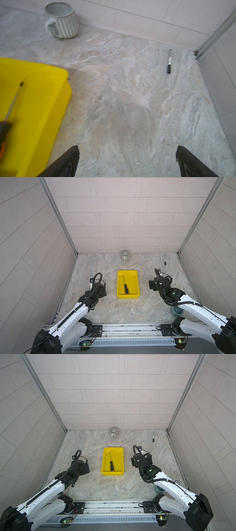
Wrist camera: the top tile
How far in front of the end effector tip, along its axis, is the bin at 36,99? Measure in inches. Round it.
6 inches or so.
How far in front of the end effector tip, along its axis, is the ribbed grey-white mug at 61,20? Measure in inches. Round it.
13 inches or so.
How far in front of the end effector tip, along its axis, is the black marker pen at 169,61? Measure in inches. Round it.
15 inches or so.
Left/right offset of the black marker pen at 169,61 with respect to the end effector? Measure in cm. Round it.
Around 17 centimeters right.
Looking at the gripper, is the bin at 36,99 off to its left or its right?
Going by the photo, left.
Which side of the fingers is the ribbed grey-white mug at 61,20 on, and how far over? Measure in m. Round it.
0.24 meters left, roughly.
